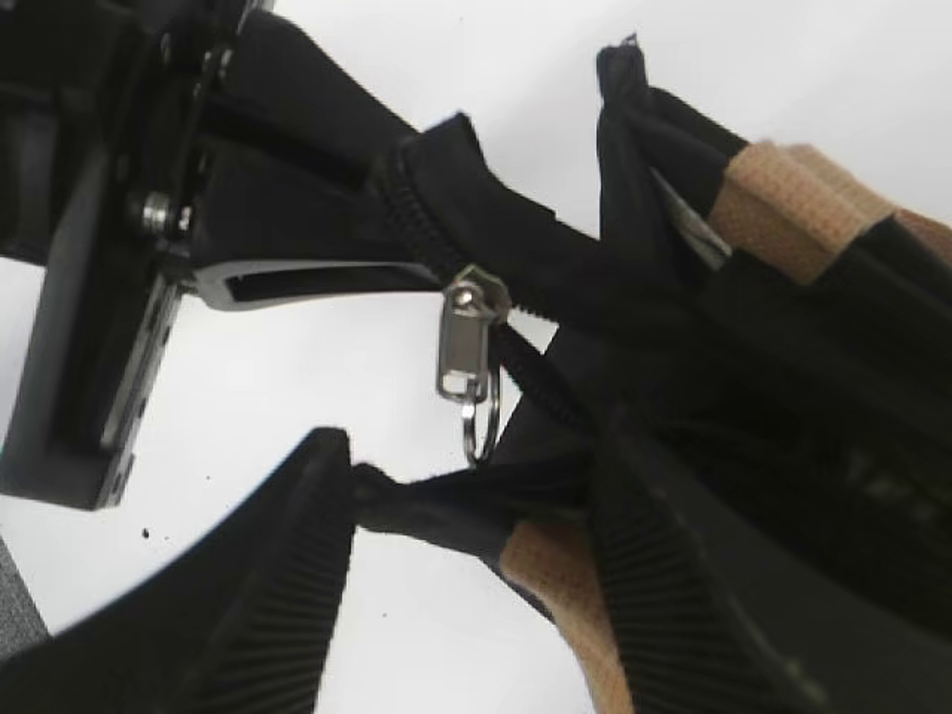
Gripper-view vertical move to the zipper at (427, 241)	up
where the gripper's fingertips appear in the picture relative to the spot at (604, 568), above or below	above
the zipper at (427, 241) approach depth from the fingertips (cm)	2.7
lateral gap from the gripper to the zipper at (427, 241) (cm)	left by 0.7
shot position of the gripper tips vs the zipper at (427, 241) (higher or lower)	lower
